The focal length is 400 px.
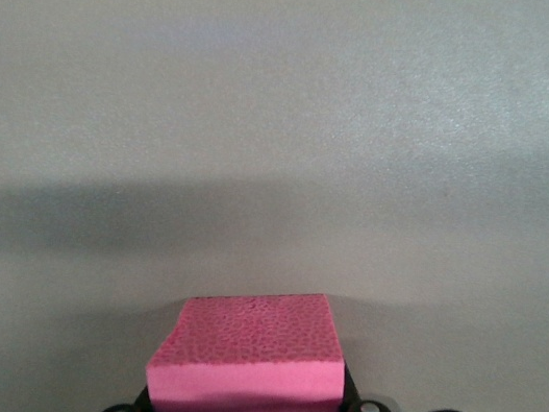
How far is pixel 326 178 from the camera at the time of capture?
16.5 centimetres

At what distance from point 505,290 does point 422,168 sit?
0.210 ft

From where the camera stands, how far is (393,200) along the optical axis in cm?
16.5

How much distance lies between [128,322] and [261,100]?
0.362ft

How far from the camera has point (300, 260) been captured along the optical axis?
16.9 centimetres

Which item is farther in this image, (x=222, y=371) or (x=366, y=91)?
(x=366, y=91)

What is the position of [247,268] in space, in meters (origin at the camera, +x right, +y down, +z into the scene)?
(-0.011, 0.027, 0.170)

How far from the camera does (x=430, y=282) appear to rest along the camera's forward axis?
0.168 meters

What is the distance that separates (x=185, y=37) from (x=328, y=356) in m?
0.129

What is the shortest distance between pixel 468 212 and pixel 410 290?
0.132 feet

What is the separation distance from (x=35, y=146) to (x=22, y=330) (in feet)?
0.264

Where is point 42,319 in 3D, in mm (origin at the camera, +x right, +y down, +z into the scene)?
(-102, 50, 175)

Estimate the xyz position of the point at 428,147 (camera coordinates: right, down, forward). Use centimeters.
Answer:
(6.2, -2.4, 16.2)

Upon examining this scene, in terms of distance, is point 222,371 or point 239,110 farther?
point 239,110

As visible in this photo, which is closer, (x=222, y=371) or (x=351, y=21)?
(x=222, y=371)

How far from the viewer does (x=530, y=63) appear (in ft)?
0.517

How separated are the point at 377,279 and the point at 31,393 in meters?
0.163

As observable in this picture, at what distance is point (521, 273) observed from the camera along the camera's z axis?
0.546 feet

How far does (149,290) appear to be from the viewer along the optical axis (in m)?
0.173

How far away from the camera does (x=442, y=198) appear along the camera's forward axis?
16.4cm

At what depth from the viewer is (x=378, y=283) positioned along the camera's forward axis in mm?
169
